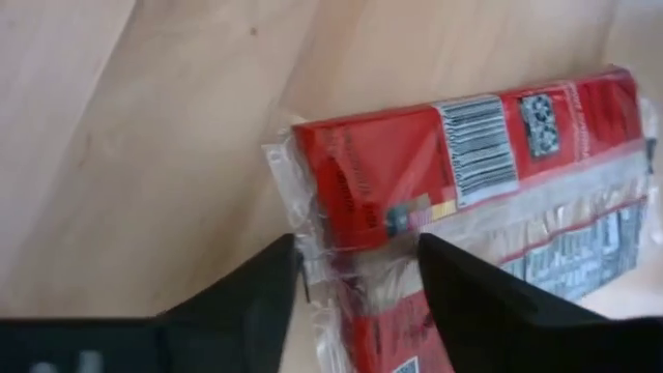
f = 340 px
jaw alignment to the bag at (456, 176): Right 2.7 cm; up 2.4 cm.
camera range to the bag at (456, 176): 9.9 cm.
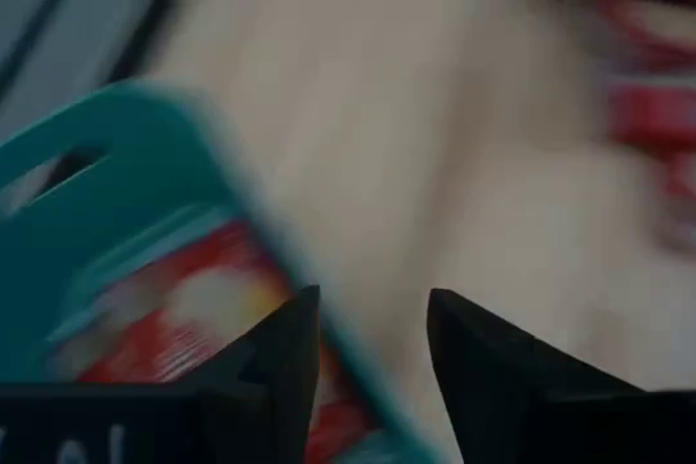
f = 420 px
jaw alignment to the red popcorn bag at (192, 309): Left 10.8 cm; down 8.2 cm.
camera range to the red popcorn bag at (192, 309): 27.1 cm.
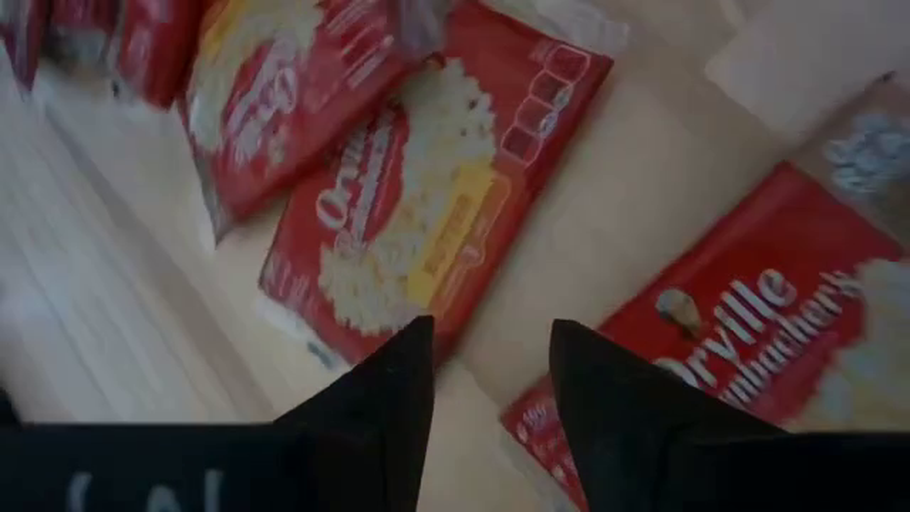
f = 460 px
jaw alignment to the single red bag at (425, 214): Left 2.3 cm; up 1.0 cm.
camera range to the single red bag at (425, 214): 18.3 cm.
